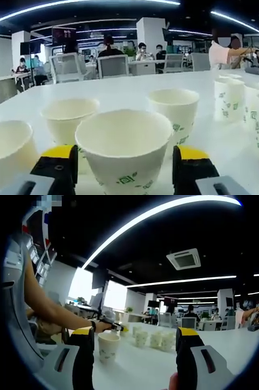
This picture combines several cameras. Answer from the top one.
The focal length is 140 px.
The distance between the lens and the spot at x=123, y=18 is 4.99 m.
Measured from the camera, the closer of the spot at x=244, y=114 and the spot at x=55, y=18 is the spot at x=244, y=114.
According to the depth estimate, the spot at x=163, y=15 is 4.68 m from the camera.
